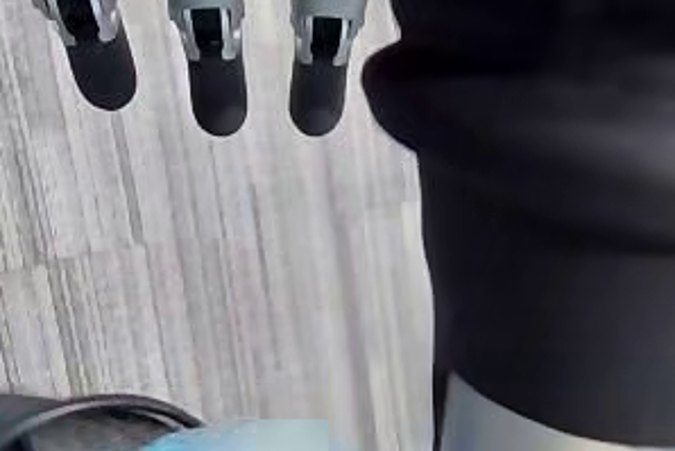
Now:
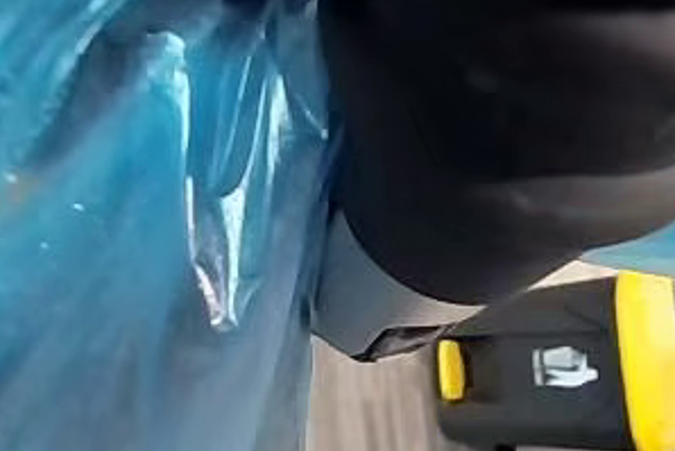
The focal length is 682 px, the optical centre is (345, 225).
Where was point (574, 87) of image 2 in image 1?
on the gripper
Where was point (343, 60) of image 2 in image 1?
moved
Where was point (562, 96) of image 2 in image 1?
on the gripper
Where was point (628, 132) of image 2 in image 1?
on the gripper
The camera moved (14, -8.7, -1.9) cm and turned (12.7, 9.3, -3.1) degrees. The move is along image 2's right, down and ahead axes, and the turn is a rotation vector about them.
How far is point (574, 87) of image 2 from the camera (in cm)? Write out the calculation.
In image 1: it moves with the camera, so can't triangulate
Depth by eye ≈ 6.1 cm
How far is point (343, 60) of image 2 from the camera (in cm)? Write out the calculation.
In image 1: it moved, so can't triangulate
Depth by eye ≈ 7.6 cm
